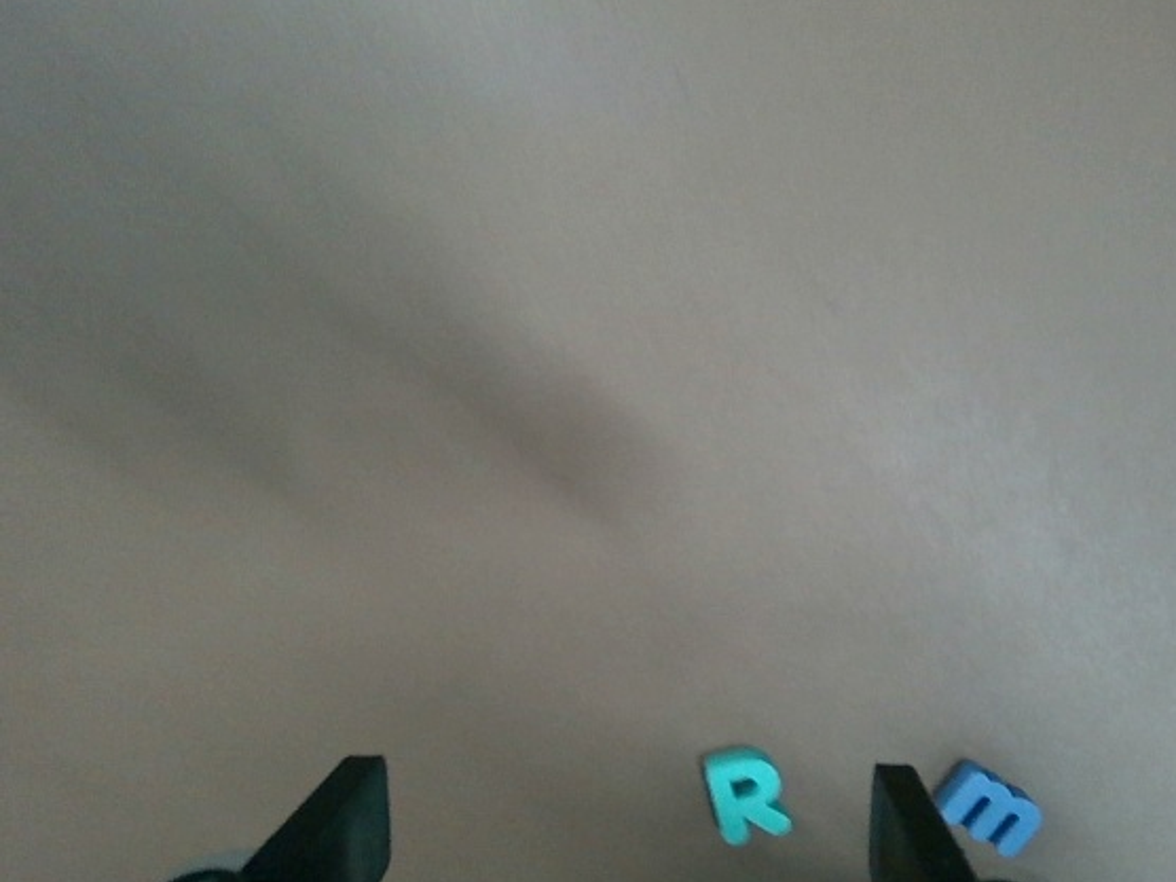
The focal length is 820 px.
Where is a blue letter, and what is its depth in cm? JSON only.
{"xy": [741, 779], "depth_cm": 30.3}
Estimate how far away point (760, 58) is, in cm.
24.5
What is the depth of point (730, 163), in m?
0.252
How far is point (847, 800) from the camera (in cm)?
30.8
